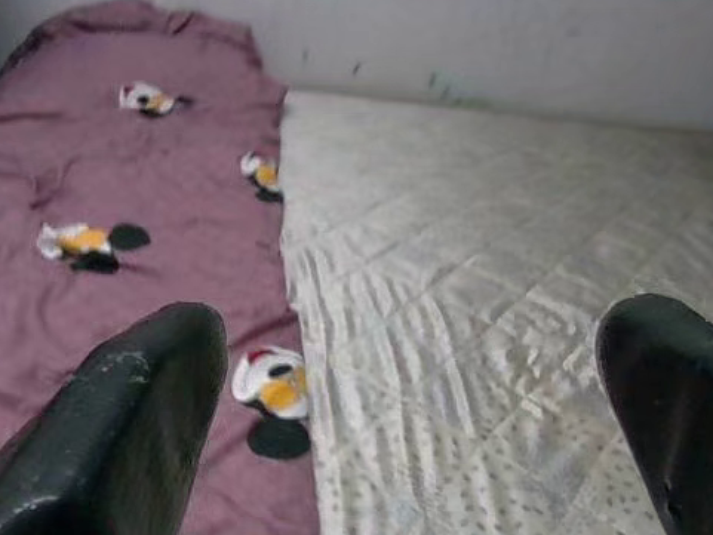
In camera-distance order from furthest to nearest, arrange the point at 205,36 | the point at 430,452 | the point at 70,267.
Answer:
the point at 205,36, the point at 70,267, the point at 430,452

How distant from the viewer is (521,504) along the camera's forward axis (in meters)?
0.496

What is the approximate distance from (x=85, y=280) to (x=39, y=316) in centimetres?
7.0

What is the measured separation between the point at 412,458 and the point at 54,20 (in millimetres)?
1088

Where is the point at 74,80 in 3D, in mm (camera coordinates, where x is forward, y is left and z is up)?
(1030, 466, 308)

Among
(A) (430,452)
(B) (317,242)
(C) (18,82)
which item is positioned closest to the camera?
(A) (430,452)

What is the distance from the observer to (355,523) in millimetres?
465

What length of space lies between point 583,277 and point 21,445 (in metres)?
0.849

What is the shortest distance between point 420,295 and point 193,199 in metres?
0.334

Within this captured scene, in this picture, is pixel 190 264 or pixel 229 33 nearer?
pixel 190 264

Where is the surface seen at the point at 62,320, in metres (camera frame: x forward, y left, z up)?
(0.588, 0.283, -0.052)

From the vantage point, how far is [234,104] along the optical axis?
3.588ft

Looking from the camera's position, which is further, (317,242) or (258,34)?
(258,34)

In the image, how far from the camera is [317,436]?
53.5cm

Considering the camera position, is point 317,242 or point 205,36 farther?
point 205,36

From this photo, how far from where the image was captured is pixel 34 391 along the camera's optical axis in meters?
0.499

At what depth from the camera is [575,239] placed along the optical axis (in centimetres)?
93.0

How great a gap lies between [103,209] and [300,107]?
0.577 m

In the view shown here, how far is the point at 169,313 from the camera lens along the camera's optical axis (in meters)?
0.091

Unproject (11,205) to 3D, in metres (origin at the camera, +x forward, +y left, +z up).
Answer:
(0.752, 0.420, 0.075)

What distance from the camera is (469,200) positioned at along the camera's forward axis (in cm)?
99.4

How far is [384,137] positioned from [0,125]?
0.638 m

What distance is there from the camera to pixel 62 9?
3.971ft
